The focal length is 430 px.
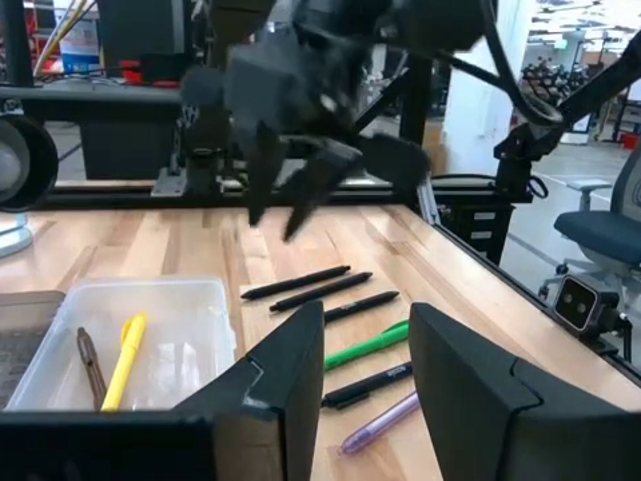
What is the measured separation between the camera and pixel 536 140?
0.789m

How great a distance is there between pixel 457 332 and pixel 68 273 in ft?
1.690

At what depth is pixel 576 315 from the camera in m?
0.424

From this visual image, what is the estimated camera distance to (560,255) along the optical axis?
2.685m

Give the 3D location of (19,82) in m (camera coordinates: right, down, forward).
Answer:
(-0.617, -0.324, 0.892)

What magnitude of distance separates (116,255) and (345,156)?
381 millimetres

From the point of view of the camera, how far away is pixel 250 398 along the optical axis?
6.1 centimetres

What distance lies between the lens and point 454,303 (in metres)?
0.484

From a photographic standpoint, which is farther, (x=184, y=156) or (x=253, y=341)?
(x=184, y=156)

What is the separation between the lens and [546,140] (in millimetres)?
782

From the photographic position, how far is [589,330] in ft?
1.348

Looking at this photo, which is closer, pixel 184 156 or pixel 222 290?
pixel 222 290

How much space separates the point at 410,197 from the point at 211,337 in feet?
1.712

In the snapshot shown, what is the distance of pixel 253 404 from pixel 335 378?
12.74 inches

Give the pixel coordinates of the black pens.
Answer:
(321, 291)

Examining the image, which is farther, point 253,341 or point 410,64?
point 410,64

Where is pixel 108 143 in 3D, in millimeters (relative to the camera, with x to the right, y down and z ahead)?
(-646, -296, 1328)

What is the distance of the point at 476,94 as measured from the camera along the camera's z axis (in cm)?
348.4
